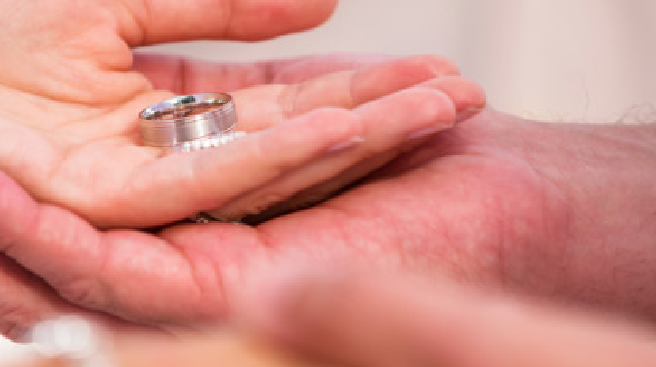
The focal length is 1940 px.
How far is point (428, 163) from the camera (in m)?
0.426
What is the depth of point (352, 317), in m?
0.297
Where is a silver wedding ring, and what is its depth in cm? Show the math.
Pixel: (189, 122)
Endpoints: (137, 125), (238, 119)
Size in the image = √((238 - 137)² + (125 - 119)²) = 101 px
True size ≈ 2.2 cm
Distance from the camera = focal length × true size / size in the image = 1940 × 2.2 / 101 = 42.3 cm
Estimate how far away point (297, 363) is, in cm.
30.6
